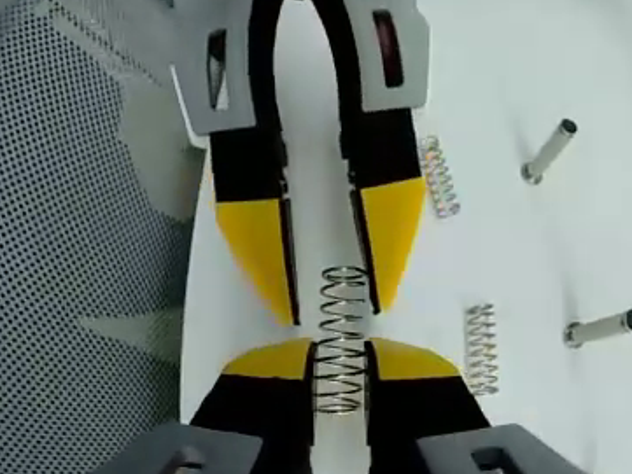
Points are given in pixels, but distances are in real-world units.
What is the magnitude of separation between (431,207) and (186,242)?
16.9 cm

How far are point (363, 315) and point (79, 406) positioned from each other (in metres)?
0.168

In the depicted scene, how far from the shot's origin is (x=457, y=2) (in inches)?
11.36

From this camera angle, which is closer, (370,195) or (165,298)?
(370,195)

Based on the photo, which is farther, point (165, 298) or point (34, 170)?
point (165, 298)

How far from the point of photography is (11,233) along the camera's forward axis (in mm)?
137

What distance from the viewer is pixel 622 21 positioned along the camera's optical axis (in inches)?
10.96

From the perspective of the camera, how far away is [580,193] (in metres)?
0.212

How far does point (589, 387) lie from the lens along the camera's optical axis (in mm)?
168

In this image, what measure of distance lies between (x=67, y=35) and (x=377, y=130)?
0.611 ft

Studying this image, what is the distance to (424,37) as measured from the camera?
102mm

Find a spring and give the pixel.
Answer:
(345, 338)

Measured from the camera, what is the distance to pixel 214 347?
0.201 meters

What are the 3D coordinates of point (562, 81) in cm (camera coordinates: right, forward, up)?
(21.4, 24.8, 12.7)

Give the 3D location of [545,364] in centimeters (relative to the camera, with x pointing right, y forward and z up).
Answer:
(13.1, 17.8, -8.0)

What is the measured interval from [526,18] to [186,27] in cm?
34.2

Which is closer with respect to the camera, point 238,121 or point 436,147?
point 238,121

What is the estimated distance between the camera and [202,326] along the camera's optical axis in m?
0.206
